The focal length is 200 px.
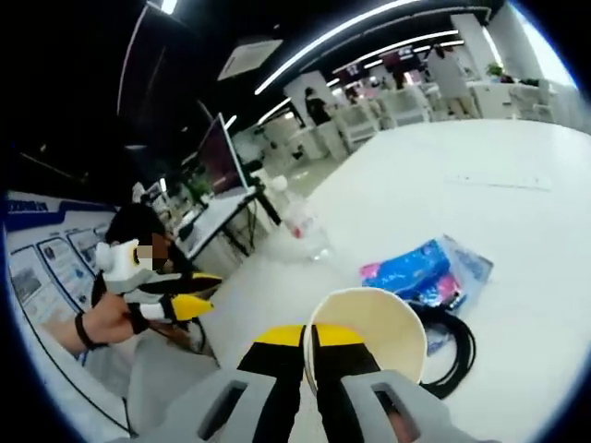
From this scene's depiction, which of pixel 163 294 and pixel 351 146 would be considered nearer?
pixel 163 294

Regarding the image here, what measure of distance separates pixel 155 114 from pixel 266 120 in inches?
104.69

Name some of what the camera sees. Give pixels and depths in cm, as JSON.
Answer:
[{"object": "white paper cup", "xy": [369, 323], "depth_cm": 10.4}]

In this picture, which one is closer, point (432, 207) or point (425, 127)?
point (432, 207)

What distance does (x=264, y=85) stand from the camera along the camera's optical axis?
11.682 ft

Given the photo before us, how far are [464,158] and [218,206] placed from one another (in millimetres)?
799

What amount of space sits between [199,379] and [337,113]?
311.6 centimetres

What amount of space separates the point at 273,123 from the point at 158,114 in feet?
8.686

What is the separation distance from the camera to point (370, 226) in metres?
0.389

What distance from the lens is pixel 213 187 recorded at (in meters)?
0.733

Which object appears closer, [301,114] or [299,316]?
[299,316]

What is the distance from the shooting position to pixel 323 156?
3693 millimetres

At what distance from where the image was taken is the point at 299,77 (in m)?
3.410

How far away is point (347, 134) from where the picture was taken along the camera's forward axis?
2.671 meters

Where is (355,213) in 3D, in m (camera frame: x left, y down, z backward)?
(-0.122, -0.036, -0.455)

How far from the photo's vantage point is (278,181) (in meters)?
0.325

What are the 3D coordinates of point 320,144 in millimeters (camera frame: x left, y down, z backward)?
(-337, -1655, -3572)

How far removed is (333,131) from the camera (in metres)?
3.055
